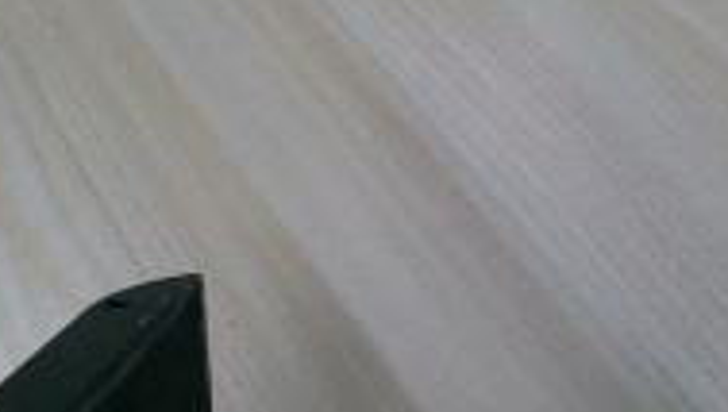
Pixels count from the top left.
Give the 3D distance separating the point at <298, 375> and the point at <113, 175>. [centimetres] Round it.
Roughly 5 centimetres.
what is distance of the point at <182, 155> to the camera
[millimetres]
Roughly 154 millimetres.
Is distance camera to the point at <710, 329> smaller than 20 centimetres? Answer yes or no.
Yes.
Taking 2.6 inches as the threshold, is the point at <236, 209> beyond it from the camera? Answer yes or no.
Yes.
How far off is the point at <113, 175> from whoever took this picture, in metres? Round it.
Roughly 0.15 metres.
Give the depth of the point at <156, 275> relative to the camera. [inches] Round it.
Roughly 6 inches.
